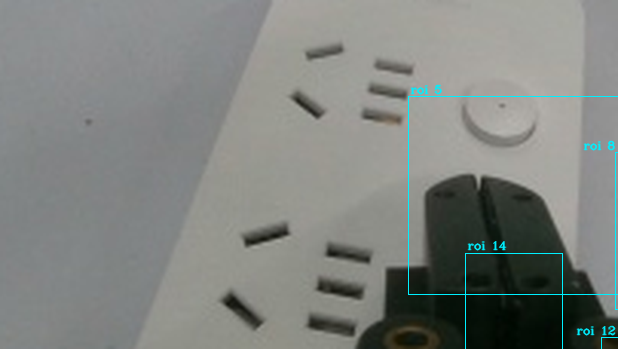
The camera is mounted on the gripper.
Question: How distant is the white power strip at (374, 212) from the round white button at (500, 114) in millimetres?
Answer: I get 32 mm.

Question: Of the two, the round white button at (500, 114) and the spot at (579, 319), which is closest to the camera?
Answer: That's the spot at (579, 319).

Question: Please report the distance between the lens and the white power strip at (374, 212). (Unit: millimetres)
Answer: I'd estimate 115 mm.

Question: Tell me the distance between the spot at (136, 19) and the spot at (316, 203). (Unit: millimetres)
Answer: 92 mm

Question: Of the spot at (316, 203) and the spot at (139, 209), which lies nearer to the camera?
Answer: Should be the spot at (316, 203).

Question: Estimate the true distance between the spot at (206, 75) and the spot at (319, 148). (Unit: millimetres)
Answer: Estimated: 60 mm.

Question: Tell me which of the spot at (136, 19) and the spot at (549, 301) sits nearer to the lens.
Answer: The spot at (549, 301) is closest.

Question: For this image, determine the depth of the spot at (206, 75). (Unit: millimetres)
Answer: About 173 mm.

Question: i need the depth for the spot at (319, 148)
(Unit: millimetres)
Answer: Estimated at 123 mm.

